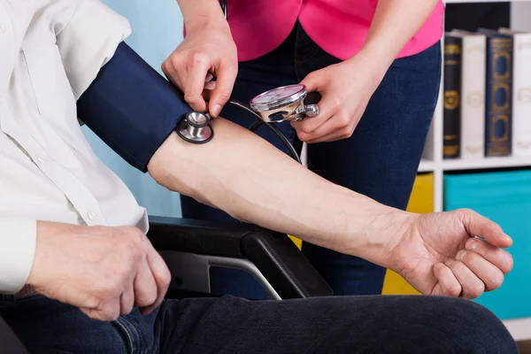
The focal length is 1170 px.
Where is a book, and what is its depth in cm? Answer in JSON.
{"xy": [473, 94], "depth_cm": 217.0}
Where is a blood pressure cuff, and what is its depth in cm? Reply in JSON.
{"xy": [132, 107], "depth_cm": 134.4}
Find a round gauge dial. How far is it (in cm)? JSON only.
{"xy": [278, 97], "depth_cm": 127.7}
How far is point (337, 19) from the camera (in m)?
1.493
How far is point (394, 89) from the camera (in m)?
1.507
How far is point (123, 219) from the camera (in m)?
1.296
